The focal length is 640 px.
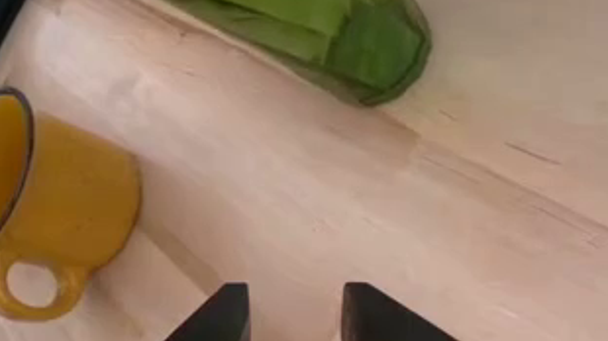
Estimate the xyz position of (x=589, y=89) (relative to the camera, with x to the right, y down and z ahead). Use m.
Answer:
(0.122, -0.035, 0.289)

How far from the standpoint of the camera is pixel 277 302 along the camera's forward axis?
34.5 centimetres

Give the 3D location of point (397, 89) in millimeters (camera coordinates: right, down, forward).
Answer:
(47, -41, 335)

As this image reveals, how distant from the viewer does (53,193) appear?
36.7cm

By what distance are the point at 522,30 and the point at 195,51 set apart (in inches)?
8.88

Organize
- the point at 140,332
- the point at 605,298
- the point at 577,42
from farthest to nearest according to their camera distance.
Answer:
the point at 140,332 → the point at 577,42 → the point at 605,298

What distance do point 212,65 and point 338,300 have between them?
0.193 m

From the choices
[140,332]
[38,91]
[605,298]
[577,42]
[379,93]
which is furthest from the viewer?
[38,91]

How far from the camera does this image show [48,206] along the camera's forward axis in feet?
1.194

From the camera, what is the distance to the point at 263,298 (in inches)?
13.81

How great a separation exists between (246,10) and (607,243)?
172mm

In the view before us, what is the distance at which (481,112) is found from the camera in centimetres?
31.4

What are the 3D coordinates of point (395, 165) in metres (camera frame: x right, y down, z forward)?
(0.045, -0.002, 0.331)

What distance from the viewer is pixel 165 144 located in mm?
438

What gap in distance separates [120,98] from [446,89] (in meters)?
0.264

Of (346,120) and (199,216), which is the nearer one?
(346,120)

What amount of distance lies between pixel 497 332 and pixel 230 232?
0.165 metres

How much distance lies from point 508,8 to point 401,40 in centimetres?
5.6

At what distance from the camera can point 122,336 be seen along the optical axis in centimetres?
40.4

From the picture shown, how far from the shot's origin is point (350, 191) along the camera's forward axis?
341 millimetres

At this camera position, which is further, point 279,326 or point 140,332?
point 140,332

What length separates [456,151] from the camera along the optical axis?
31.5 centimetres

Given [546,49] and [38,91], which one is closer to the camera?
[546,49]
